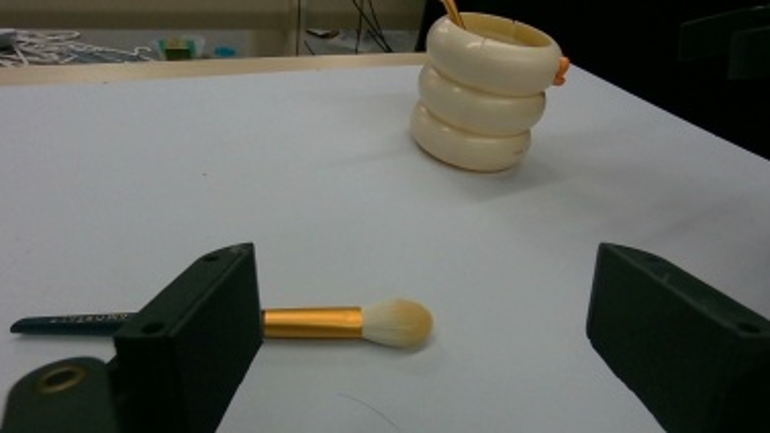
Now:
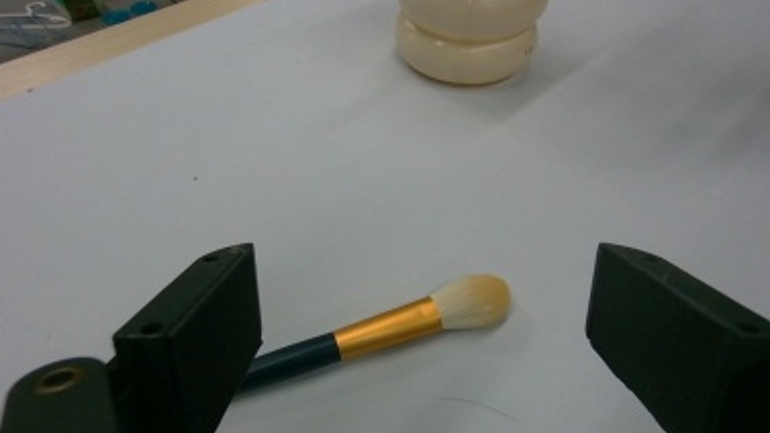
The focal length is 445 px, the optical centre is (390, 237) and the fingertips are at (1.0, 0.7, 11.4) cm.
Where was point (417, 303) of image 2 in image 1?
[346, 309]
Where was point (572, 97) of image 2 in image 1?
[549, 197]
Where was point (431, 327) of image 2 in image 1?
[351, 332]
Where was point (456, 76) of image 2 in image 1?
[452, 158]
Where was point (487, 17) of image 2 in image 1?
[487, 115]
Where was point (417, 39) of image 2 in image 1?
[427, 122]
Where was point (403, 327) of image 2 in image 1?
[325, 324]
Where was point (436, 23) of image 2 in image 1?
[444, 111]
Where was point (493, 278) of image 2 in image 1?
[420, 307]
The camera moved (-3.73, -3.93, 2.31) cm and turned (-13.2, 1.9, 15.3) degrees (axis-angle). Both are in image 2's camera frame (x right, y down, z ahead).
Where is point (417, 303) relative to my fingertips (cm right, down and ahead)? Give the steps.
Match in image 1: (346, 309)
Lens distortion: small
Without the rotation = (346, 309) rotated by (13.2, -1.9, -15.3) degrees = (339, 218)
Disparity in y = 218 - 303 = -85 px
Pixels from centre = 218 - 237 = -19 px
Depth = (focal length * move down - pixels from centre * move ahead) / disparity = (445 * (-3.93) - (-19) * 2.31) / (-85) = (-1748.85 - (-43.89)) / (-85) = -1704.96 / (-85) = 20.1 cm
Right of the camera = (x - centre x) * depth / focal length = (417 - 390) * 20.1 / 445 = 1.2 cm
Down from the camera = (y - centre y) * depth / focal length = (303 - 237) * 20.1 / 445 = 3.0 cm
From the fingertips = (right, down, depth) - fingertips = (1.2, 3.0, 20.1) - (1.0, 0.7, 11.4) = (0.2, 2.3, 8.7) cm
Between the fingers? no
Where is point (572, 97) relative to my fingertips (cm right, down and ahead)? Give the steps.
Match in image 1: (549, 197)
Lens distortion: small
Without the rotation = (549, 197) rotated by (13.2, -1.9, -15.3) degrees = (511, 50)
Disparity in x = 511 - 572 = -61 px
Pixels from centre = 511 - 390 = 121 px
Depth = (focal length * move right - pixels from centre * move ahead) / disparity = (445 * (-3.73) - 121 * 2.31) / (-61) = (-1659.85 - 279.51) / (-61) = -1939.36 / (-61) = 31.8 cm
Right of the camera: about 13.2 cm
Down from the camera: about -10.1 cm
From the fingertips = (right, down, depth) - fingertips = (13.2, -10.1, 31.8) - (1.0, 0.7, 11.4) = (12.2, -10.8, 20.4) cm
Between the fingers? no
